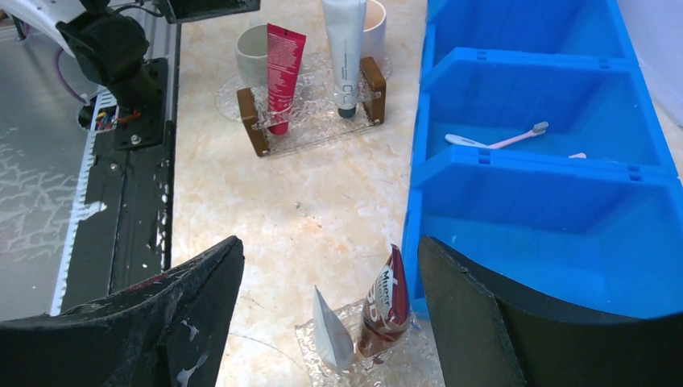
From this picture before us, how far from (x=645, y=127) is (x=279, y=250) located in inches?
16.19

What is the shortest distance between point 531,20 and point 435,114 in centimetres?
20.5

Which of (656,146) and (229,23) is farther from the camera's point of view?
(229,23)

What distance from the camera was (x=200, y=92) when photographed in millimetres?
575

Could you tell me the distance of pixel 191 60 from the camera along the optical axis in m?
0.619

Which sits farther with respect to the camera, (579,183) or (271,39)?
(271,39)

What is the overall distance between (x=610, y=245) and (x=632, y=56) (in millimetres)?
220

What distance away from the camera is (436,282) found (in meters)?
0.123

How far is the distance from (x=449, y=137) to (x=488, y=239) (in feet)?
0.494

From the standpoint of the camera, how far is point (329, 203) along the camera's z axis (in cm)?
45.1

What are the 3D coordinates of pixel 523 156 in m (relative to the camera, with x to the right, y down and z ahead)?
(0.176, -0.038, 0.335)

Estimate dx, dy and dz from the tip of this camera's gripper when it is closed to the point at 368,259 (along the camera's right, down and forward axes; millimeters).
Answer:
(35, 54, 261)

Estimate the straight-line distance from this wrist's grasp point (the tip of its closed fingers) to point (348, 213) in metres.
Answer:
0.294

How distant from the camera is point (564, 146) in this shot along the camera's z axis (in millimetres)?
469

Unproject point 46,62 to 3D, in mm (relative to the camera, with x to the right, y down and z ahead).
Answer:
(-545, -245, 634)

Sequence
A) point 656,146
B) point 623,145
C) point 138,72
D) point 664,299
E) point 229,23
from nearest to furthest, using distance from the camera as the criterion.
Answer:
point 664,299, point 656,146, point 623,145, point 138,72, point 229,23

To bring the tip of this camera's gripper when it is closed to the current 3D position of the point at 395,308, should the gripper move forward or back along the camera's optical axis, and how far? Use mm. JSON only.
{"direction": "forward", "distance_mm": 60}

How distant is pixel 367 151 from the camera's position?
1.612 ft

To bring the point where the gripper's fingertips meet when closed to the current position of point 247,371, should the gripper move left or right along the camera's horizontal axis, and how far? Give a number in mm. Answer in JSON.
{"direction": "left", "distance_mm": 93}

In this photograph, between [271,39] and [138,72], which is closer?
[271,39]

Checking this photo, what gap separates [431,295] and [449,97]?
386mm

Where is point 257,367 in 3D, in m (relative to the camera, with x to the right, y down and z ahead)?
(-0.087, 0.177, 0.357)

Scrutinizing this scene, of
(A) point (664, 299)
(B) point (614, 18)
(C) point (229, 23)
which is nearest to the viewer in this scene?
(A) point (664, 299)

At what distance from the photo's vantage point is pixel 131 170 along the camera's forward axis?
49.3 centimetres

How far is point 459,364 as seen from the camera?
0.334ft

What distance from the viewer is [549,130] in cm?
47.6

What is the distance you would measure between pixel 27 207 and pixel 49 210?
3.5 centimetres
